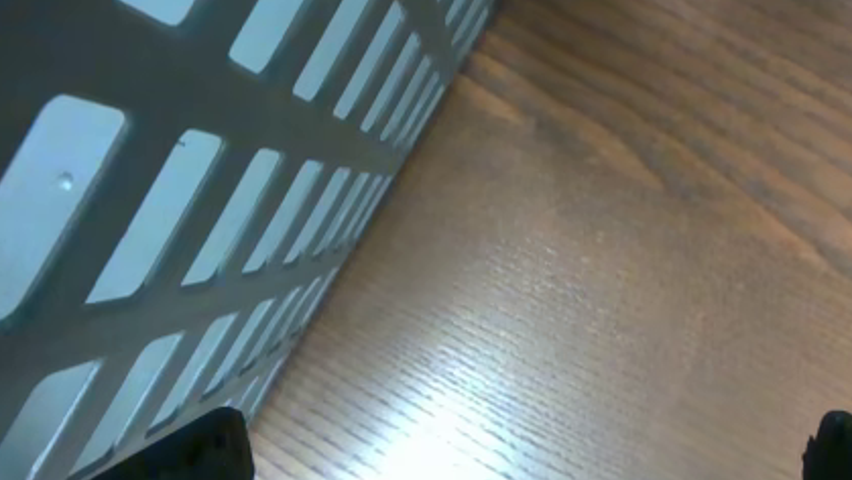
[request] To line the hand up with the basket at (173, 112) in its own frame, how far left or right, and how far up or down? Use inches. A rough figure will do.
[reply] Left: 2 inches, up: 2 inches.
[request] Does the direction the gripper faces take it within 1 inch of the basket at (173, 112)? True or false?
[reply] False.
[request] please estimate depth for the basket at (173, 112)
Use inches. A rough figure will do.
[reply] Approximately 4 inches.
